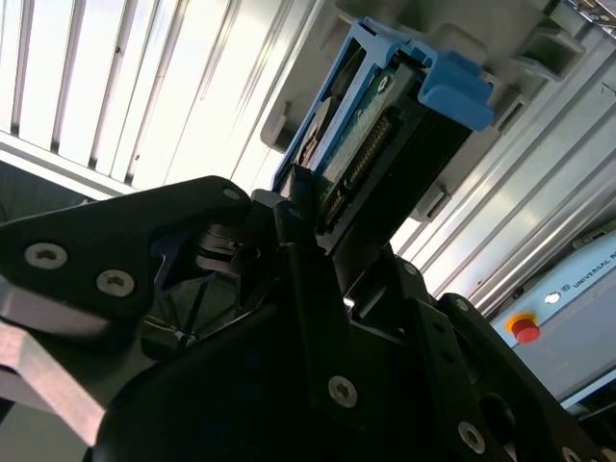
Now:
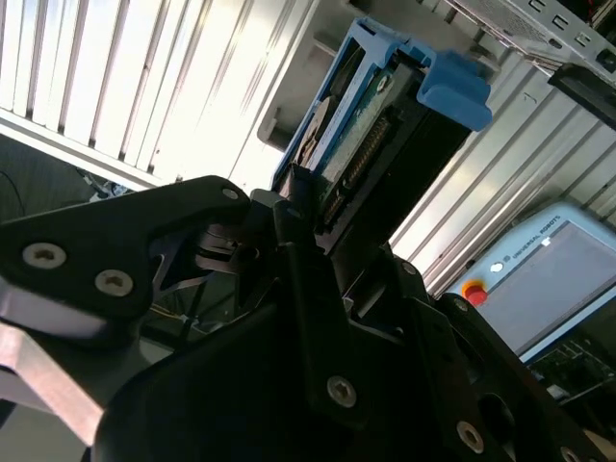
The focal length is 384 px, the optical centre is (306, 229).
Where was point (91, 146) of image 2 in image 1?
[54, 151]
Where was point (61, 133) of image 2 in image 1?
[15, 134]
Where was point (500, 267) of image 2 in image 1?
[556, 297]
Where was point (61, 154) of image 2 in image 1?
[17, 161]
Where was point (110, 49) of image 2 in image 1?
[71, 26]
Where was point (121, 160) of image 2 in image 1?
[92, 168]
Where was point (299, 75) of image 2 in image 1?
[315, 60]
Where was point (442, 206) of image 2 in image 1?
[486, 224]
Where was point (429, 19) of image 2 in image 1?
out of view
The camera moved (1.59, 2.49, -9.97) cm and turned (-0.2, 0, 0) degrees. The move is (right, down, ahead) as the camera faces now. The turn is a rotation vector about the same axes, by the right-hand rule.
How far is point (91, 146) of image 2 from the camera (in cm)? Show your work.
In image 1: (54, 151)
Lens distortion: small
With the camera's turn undone = (54, 151) rotated by (0.2, 0, 0) degrees = (54, 150)
Parallax in x = 54 - 91 = -37 px
Pixels from centre = 54 - 306 = -252 px
Depth = (focal length · move right - pixels from centre · move ahead) / parallax = (384 · 1.59 - (-252) · (-9.97)) / (-37) = (610.56 - 2512.44) / (-37) = -1901.88 / (-37) = 51.4 cm
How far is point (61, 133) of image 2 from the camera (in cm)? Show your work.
In image 1: (15, 134)
Lens distortion: small
With the camera's turn undone = (15, 134) rotated by (0.2, 0, 0) degrees = (15, 133)
Parallax in x = 15 - 61 = -46 px
Pixels from centre = 15 - 306 = -291 px
Depth = (focal length · move right - pixels from centre · move ahead) / parallax = (384 · 1.59 - (-291) · (-9.97)) / (-46) = (610.56 - 2901.27) / (-46) = -2290.71 / (-46) = 49.8 cm
